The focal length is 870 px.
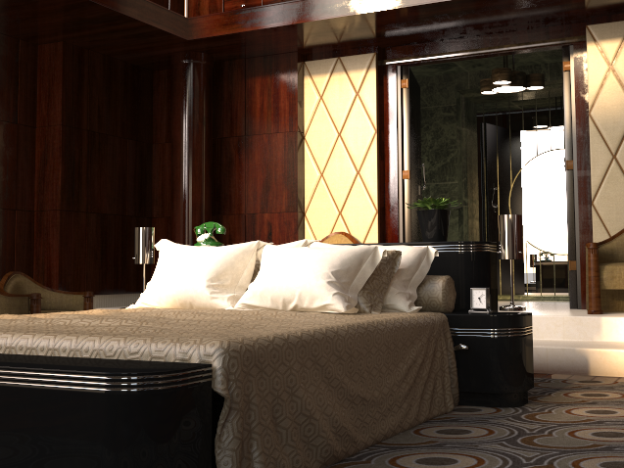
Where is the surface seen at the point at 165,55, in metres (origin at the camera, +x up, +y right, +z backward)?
(1.37, -1.13, -6.63)

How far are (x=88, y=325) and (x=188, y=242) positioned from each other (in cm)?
394

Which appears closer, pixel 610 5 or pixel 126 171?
pixel 610 5

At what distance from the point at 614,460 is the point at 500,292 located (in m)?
5.43

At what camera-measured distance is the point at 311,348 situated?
2.35 m

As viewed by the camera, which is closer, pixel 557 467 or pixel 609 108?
pixel 557 467

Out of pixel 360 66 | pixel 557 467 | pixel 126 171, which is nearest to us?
pixel 557 467

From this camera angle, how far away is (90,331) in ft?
7.63

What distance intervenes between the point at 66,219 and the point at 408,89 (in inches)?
105

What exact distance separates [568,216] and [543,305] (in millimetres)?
838

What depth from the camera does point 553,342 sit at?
483 centimetres

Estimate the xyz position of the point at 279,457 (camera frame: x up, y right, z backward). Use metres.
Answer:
(-0.55, -0.08, -2.14)

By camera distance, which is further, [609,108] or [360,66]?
[360,66]

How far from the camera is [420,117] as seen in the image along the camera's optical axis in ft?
23.4

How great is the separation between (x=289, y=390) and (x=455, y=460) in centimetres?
56

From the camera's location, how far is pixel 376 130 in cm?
632

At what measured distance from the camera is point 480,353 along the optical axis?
134 inches

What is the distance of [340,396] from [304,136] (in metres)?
4.28

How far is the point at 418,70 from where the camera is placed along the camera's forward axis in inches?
300

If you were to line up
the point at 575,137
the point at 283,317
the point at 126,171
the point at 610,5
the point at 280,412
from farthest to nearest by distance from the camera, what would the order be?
the point at 126,171, the point at 575,137, the point at 610,5, the point at 283,317, the point at 280,412

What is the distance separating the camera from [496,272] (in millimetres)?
3843

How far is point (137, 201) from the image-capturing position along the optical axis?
273 inches

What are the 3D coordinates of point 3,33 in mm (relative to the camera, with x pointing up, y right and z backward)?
(1395, -2149, -6008)
